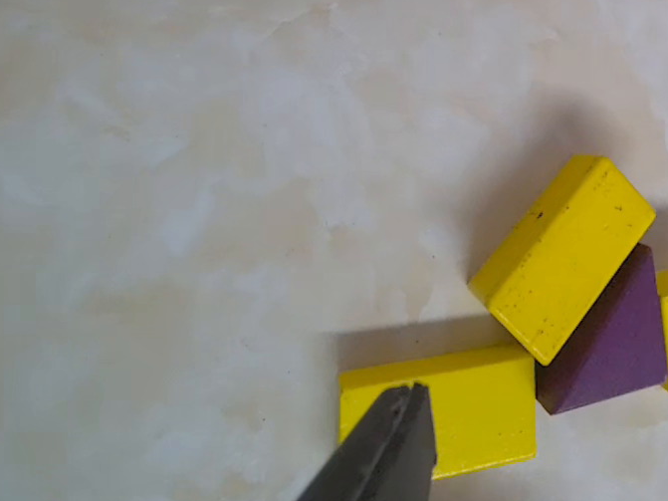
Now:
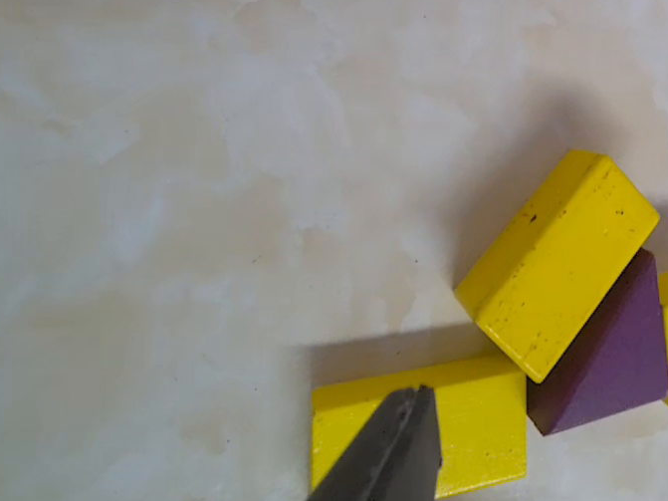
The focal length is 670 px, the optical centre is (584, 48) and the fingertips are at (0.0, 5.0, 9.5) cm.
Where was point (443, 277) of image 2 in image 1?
[458, 271]
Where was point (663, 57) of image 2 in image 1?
[659, 69]
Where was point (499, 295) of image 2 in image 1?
[508, 283]
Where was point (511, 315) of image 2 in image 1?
[519, 301]
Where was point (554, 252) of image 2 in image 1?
[558, 244]
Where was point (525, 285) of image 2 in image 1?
[532, 274]
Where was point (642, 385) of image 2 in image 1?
[642, 370]
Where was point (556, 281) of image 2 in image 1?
[560, 271]
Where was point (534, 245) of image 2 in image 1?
[539, 238]
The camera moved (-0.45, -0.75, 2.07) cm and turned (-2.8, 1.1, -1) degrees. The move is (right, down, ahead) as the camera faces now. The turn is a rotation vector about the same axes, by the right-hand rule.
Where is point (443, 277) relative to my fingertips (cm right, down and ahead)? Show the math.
In image 1: (458, 271)
Lens distortion: small
Without the rotation = (458, 271) rotated by (2.8, -1.1, 1) degrees = (443, 234)
Disparity in y = 234 - 277 = -43 px
Pixels from centre = 234 - 48 = 186 px
Depth = (focal length * move down - pixels from centre * move ahead) / disparity = (670 * (-0.75) - 186 * 2.07) / (-43) = (-502.5 - 385.02) / (-43) = -887.52 / (-43) = 20.6 cm
Right of the camera ≈ -4.4 cm
Down from the camera ≈ 6.6 cm
Offset = (right, down, depth) - fingertips = (-4.4, 6.6, 20.6) - (0.0, 5.0, 9.5) = (-4.4, 1.6, 11.1) cm
If I closed now, would that point be between the fingertips? no
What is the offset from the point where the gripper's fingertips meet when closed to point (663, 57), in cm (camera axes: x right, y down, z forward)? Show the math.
In image 1: (659, 69)
Lens distortion: small
Without the rotation = (659, 69) rotated by (2.8, -1.1, 1) degrees = (646, 37)
Disparity in y = 37 - 57 = -20 px
Pixels from centre = 37 - 48 = -11 px
Depth = (focal length * move down - pixels from centre * move ahead) / disparity = (670 * (-0.75) - (-11) * 2.07) / (-20) = (-502.5 - (-22.77)) / (-20) = -479.73 / (-20) = 24.0 cm
Right of the camera = (x - centre x) * depth / focal length = (663 - 584) * 24.0 / 670 = 2.8 cm
Down from the camera = (y - centre y) * depth / focal length = (57 - 48) * 24.0 / 670 = 0.3 cm
Offset = (right, down, depth) - fingertips = (2.8, 0.3, 24.0) - (0.0, 5.0, 9.5) = (2.8, -4.7, 14.5) cm
If I closed now, would that point be between the fingertips? no
